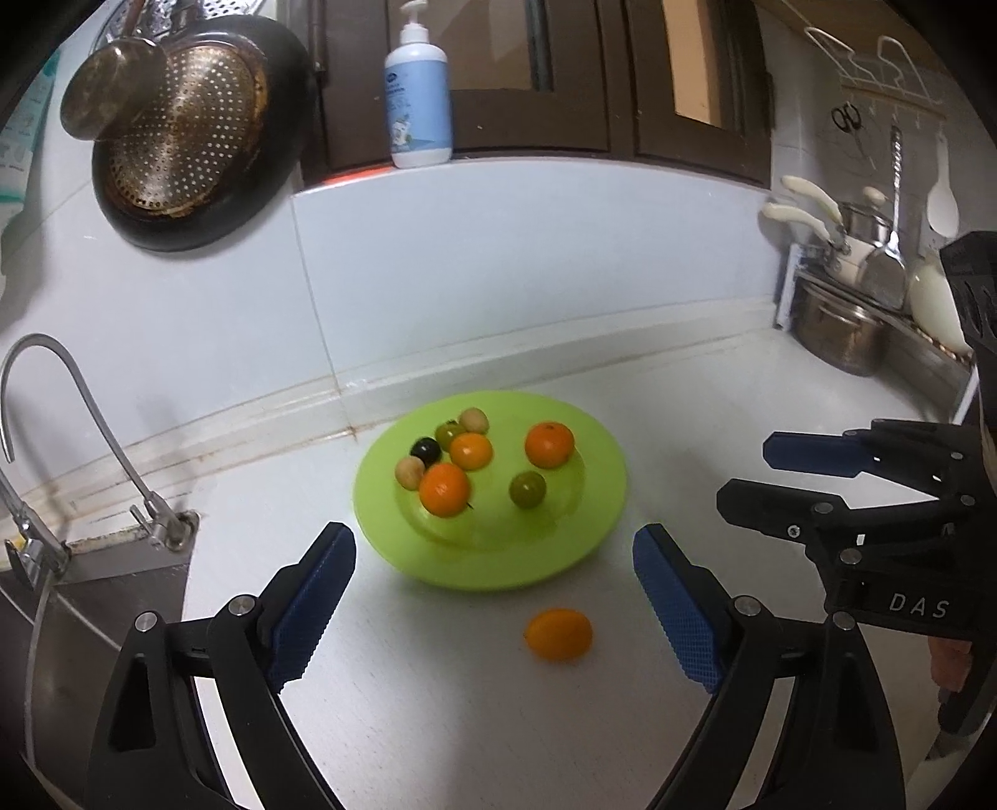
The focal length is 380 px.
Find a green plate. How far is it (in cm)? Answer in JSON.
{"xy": [496, 546], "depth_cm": 25.6}
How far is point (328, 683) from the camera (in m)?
0.179
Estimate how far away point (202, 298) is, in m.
0.263
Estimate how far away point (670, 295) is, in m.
0.450
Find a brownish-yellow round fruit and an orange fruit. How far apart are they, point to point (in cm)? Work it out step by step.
Brownish-yellow round fruit: at (410, 471), depth: about 29.4 cm
Orange fruit: at (548, 440), depth: about 30.1 cm
Difference across the image: about 11.2 cm
Depth difference = 30.1 - 29.4 = 0.7 cm
Straight-line distance = sqrt(difference across the image^2 + depth difference^2) = sqrt(11.2^2 + 0.7^2) = 11.2 cm
